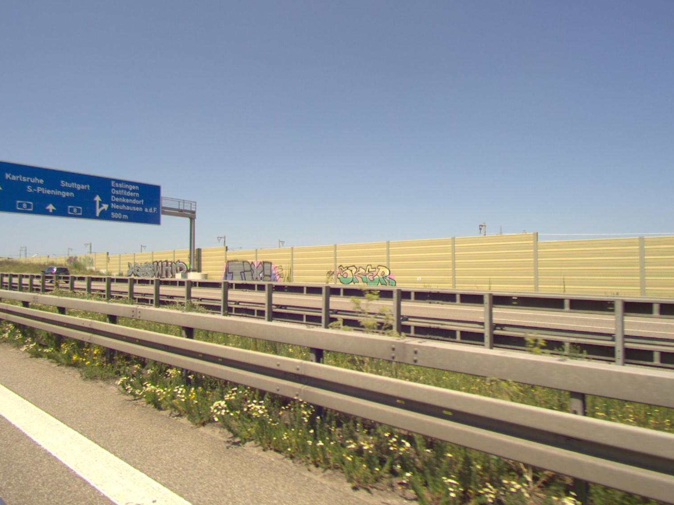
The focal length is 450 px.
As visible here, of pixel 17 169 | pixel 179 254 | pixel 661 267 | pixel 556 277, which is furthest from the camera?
pixel 179 254

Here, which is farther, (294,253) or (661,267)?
(294,253)

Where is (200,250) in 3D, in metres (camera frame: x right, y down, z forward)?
(-14.89, -0.21, 48.25)

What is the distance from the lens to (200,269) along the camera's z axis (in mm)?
48151

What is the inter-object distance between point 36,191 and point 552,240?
3839 cm

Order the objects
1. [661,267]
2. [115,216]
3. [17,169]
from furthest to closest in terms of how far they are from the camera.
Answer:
1. [115,216]
2. [17,169]
3. [661,267]

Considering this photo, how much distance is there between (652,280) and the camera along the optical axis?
2253 cm

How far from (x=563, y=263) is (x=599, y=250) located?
6.09ft

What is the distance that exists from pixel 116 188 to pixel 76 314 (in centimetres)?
3503

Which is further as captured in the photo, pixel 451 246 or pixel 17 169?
pixel 17 169

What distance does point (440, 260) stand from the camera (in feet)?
97.4

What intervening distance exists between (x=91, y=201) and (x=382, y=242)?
2637cm

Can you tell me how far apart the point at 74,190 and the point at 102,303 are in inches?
1317

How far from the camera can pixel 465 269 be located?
28.6 meters

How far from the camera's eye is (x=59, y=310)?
9484mm

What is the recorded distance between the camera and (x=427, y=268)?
3032cm

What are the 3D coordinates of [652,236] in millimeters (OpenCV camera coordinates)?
(15546, -776, 22633)

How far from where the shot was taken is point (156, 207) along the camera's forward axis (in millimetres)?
43983

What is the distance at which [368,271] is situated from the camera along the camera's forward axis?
33.4 meters

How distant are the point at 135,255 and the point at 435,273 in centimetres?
4325

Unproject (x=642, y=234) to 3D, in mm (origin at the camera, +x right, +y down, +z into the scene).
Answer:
(15112, -849, 22682)

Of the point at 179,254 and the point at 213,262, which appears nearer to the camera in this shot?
the point at 213,262

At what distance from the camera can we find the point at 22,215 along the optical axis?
34994 millimetres
